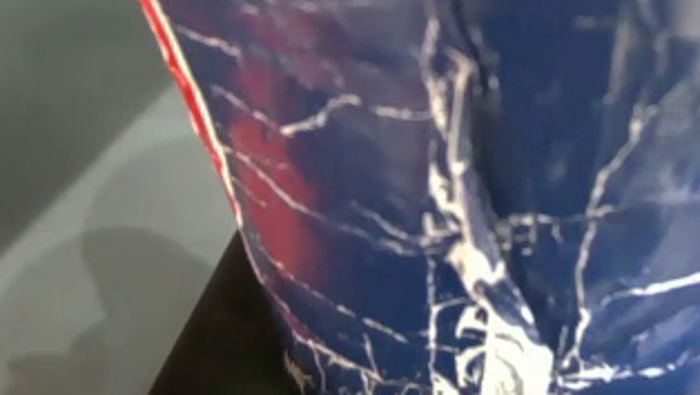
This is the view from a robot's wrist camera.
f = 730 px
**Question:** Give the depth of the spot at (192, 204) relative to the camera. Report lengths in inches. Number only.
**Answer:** 11.2

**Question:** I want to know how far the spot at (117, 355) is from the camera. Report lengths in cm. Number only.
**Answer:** 25.0

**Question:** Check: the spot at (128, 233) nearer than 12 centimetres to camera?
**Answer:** no

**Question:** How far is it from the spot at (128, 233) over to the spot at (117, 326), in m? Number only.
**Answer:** 0.035

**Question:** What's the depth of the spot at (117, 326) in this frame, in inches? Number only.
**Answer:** 10.1

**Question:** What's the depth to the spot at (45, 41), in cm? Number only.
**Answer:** 31.8

